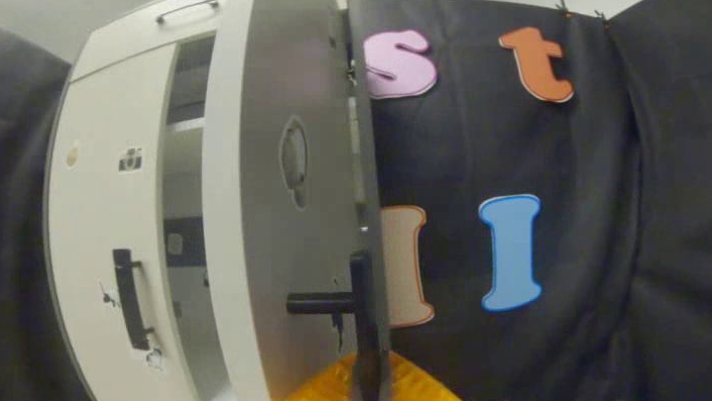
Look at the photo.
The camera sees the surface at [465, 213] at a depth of 67.5 centimetres.
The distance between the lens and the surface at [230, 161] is 11.4 centimetres.
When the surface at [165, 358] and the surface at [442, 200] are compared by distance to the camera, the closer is the surface at [165, 358].
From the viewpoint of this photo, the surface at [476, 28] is 71.3 centimetres away.
